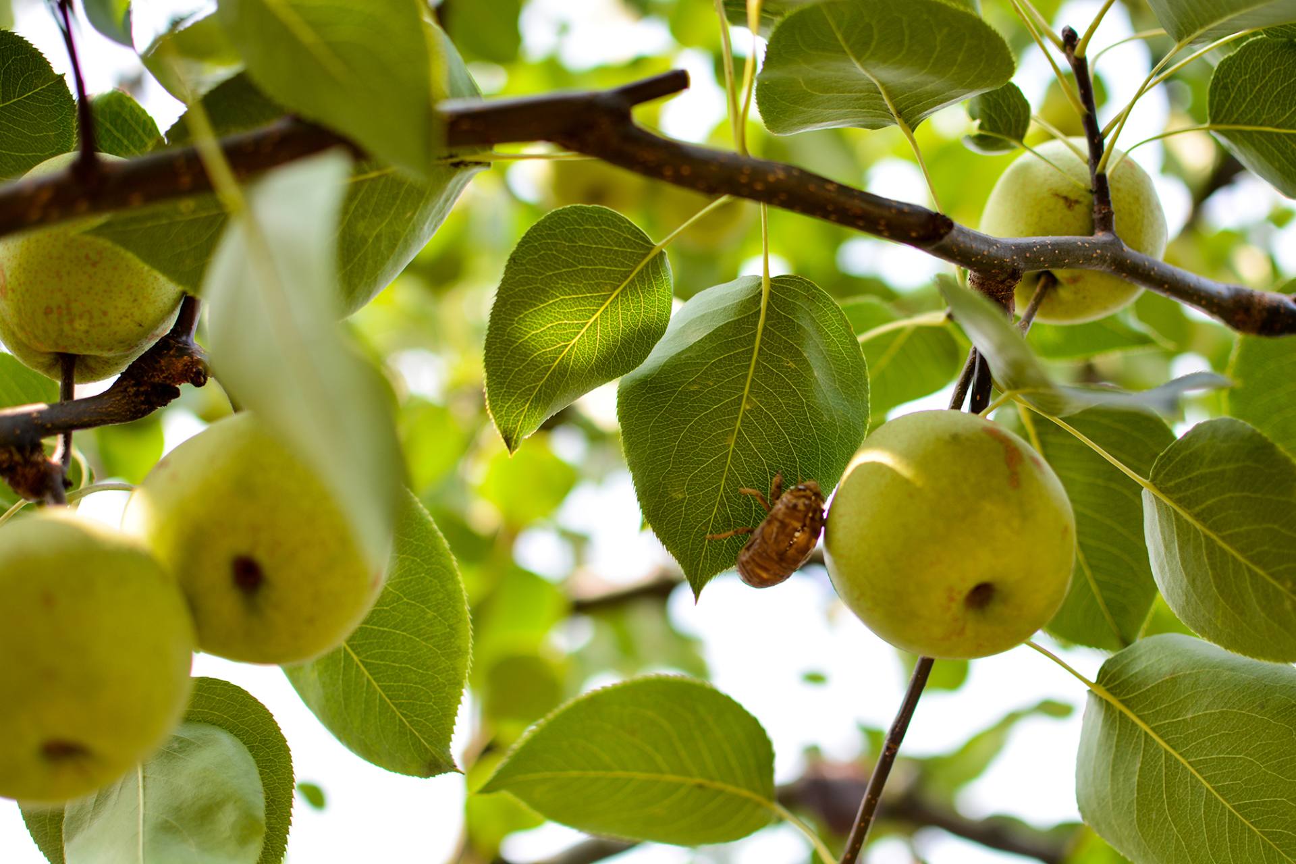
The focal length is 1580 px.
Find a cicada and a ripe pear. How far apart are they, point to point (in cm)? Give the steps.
Cicada: at (779, 532), depth ≈ 41.9 cm
Ripe pear: at (253, 545), depth ≈ 33.5 cm
Difference across the image ≈ 11.9 cm
Depth difference = 41.9 − 33.5 = 8.4 cm
Straight-line distance = √(difference across the image² + depth difference²) = √(11.9² + 8.4²) = 14.6 cm
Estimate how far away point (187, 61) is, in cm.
38.1
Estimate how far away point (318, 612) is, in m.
0.344
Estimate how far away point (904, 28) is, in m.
0.394
